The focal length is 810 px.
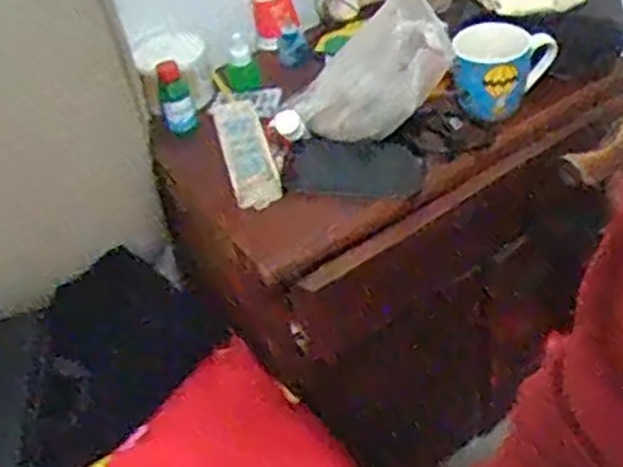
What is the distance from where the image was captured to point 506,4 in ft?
3.350

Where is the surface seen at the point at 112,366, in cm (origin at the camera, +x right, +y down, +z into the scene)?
(-23.4, 15.7, 96.7)

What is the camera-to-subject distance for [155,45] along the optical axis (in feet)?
3.590

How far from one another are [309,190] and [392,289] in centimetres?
15.7

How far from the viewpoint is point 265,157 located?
3.089 ft

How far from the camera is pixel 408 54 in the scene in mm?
915

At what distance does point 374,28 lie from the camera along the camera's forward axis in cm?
91.2

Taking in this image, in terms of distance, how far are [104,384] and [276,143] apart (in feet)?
1.138

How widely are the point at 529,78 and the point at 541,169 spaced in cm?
11.4

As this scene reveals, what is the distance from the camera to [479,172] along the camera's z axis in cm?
97.0

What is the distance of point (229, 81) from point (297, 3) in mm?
175

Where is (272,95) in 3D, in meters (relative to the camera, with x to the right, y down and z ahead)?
(-0.050, -0.178, 1.052)

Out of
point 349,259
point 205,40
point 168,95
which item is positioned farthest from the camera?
point 205,40

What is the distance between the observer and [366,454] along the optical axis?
3.501 feet

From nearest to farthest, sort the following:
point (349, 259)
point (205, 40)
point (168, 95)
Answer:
point (349, 259) → point (168, 95) → point (205, 40)

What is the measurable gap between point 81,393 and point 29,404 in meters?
0.056

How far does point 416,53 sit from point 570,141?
24.8cm

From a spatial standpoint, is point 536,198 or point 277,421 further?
point 536,198

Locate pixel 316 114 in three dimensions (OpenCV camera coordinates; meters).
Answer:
(0.005, -0.139, 0.946)

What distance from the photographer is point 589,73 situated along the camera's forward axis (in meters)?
1.033

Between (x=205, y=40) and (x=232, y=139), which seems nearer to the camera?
(x=232, y=139)

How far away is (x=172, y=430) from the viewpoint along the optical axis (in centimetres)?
86.5

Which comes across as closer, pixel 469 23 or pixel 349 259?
pixel 349 259
